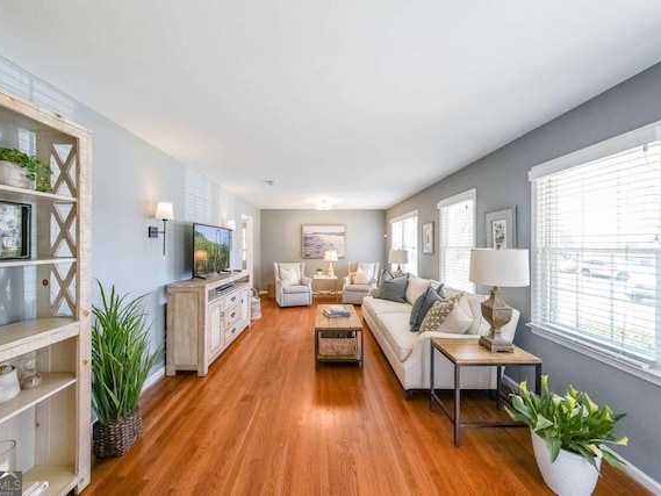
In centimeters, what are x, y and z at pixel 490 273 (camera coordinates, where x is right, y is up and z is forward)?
(115, -18, 212)

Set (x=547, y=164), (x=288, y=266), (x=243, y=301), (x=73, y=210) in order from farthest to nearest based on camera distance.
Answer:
(x=288, y=266)
(x=243, y=301)
(x=547, y=164)
(x=73, y=210)

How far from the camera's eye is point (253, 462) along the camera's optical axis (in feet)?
5.86

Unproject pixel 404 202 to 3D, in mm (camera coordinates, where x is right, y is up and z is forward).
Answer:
(1605, 996, 6335)

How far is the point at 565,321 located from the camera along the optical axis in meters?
2.31

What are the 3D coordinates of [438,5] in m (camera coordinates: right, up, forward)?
(0.45, 1.01, 1.21)

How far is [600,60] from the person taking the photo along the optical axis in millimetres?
1628

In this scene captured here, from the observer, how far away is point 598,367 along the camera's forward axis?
6.55 ft

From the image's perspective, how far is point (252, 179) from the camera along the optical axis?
4285 millimetres

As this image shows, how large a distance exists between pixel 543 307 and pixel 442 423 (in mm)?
1312

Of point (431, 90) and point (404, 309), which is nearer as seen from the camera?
point (431, 90)

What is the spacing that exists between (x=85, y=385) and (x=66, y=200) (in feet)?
3.42

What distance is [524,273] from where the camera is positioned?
2089mm

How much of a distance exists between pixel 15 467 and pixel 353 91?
9.25ft

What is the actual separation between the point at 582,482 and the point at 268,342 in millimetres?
3324

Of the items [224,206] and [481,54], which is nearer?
[481,54]

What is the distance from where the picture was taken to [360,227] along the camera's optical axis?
308 inches

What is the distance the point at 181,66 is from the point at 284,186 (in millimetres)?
3218

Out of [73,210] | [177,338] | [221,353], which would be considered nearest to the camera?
[73,210]

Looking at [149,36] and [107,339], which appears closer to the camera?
[149,36]

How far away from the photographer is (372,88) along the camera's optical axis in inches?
72.1

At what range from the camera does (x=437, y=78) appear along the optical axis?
1.73 meters

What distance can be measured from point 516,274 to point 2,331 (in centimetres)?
304
